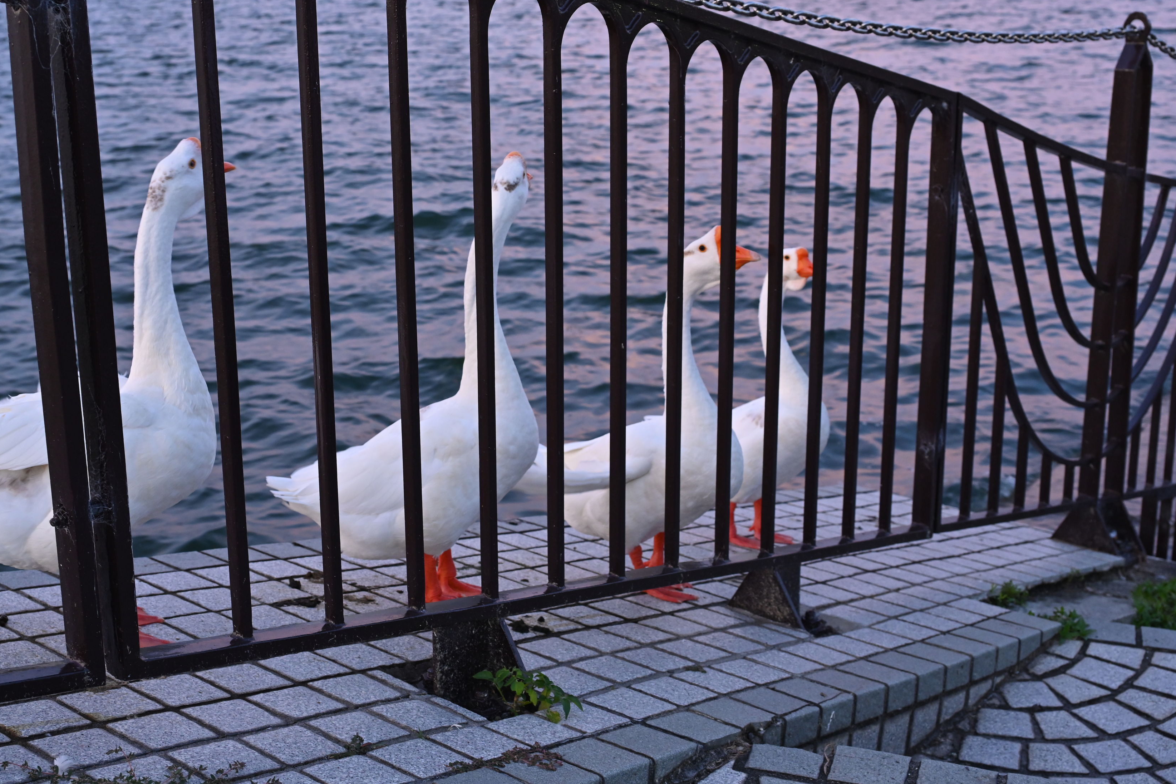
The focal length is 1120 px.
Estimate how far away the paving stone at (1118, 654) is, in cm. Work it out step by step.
Edge pixels: (1089, 644), (1142, 661)
Physical size ≈ 18.0 cm
Size in pixels = √((1142 - 1089)² + (661 - 644)²) = 56 px
Distance = focal length × physical size / size in pixels = 1120 × 18.0 / 56 = 360.0 cm
